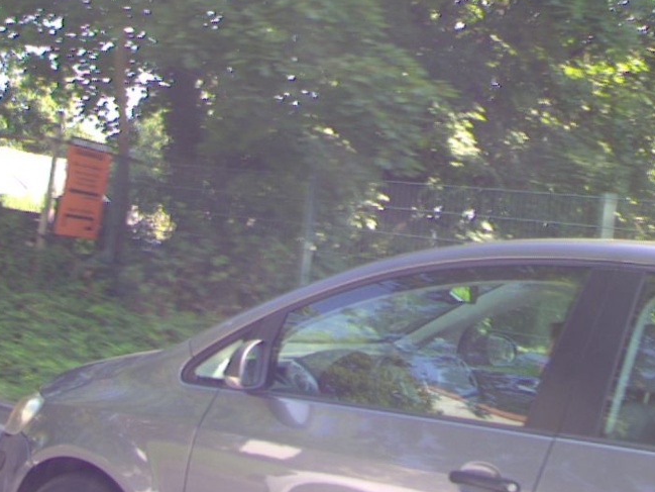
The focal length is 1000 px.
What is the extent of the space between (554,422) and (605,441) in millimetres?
200

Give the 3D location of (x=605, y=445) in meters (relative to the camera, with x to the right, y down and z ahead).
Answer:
(1.08, 0.74, 3.86)

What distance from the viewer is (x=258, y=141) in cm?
835

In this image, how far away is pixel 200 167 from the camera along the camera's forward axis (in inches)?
414

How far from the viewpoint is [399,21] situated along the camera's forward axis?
9.77 metres

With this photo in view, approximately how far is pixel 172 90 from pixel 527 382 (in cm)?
910

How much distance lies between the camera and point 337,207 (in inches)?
369

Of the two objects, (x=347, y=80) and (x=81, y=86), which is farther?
(x=81, y=86)

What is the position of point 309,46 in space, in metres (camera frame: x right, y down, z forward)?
(-0.15, -1.56, 8.12)

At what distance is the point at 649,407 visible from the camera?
2.72 metres

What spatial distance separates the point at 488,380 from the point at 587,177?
7291mm

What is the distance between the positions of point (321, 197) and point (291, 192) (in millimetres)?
445

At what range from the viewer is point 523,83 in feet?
35.0

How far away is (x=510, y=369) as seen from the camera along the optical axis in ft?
13.4

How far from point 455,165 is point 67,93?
5353 millimetres

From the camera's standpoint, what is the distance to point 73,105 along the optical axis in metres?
12.5

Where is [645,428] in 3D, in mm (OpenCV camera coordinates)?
(871, 479, 2723)

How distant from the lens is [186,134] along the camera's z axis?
12319 mm

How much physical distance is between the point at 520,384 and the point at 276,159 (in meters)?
5.28
